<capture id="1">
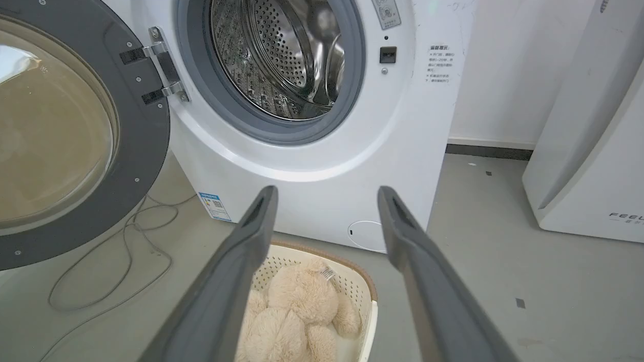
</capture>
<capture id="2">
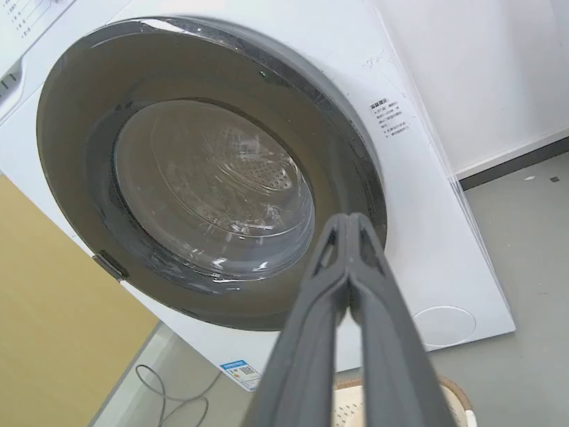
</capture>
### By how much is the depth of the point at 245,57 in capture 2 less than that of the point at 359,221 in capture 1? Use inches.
8.8 inches

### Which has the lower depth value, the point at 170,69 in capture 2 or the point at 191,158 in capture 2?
the point at 170,69 in capture 2

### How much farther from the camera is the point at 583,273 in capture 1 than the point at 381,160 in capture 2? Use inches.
5.3 inches

